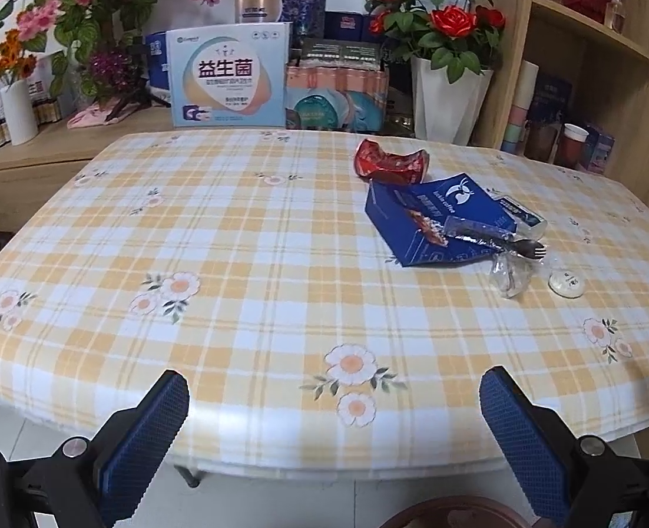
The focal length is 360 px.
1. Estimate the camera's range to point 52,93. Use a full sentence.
The depth at point 52,93 is 0.777 m.
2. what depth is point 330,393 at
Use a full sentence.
The depth of point 330,393 is 0.247 m.
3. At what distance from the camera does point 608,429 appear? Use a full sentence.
Point 608,429 has a depth from the camera of 0.224 m.
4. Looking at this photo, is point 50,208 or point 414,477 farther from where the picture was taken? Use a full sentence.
Of point 50,208 and point 414,477, the more distant from the viewpoint is point 50,208.
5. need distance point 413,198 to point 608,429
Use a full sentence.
Point 413,198 and point 608,429 sit about 0.344 m from each other.
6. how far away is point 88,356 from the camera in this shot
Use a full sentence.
Relative to the camera, point 88,356 sits at a depth of 0.247 m.
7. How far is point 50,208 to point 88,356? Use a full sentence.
distance from point 50,208 to point 88,356 is roughly 0.315 m
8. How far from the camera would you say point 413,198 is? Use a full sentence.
The camera is separated from point 413,198 by 0.437 m.
